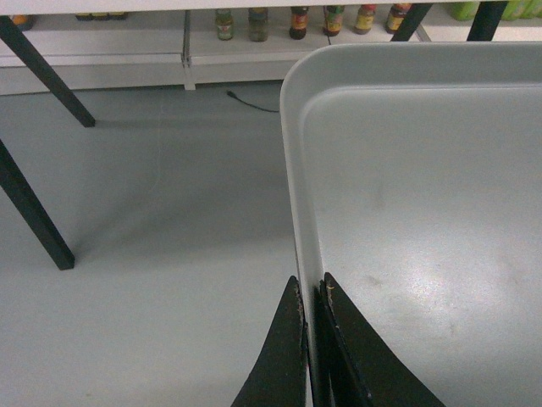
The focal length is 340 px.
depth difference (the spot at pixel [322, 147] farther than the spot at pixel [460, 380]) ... 3.5 centimeters
